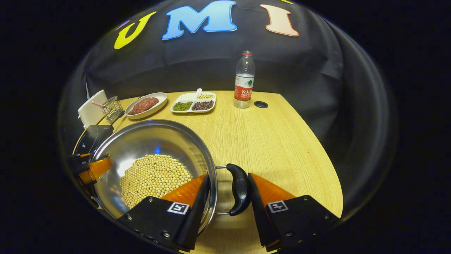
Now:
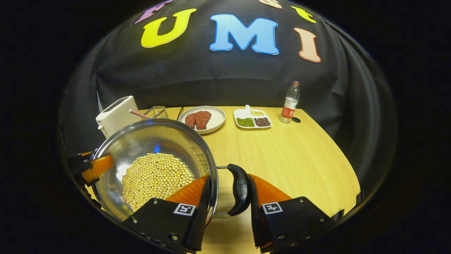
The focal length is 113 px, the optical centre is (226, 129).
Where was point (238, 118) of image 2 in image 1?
[179, 103]
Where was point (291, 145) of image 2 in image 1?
[228, 135]
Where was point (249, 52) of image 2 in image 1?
[201, 33]
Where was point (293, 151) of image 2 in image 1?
[225, 144]
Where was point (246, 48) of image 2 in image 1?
[197, 31]
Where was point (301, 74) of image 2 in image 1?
[272, 50]
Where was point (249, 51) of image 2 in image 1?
[201, 32]
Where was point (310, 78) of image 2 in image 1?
[286, 54]
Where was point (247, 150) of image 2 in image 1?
hidden
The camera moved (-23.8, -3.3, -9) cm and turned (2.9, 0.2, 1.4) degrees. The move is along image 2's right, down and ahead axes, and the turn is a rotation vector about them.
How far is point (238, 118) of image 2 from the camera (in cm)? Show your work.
In image 1: (179, 103)
Lens distortion: too large to triangulate
Depth by eye ≈ 48.9 cm
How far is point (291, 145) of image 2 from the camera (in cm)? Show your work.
In image 1: (228, 135)
Lens distortion: too large to triangulate
Depth by eye ≈ 36.8 cm
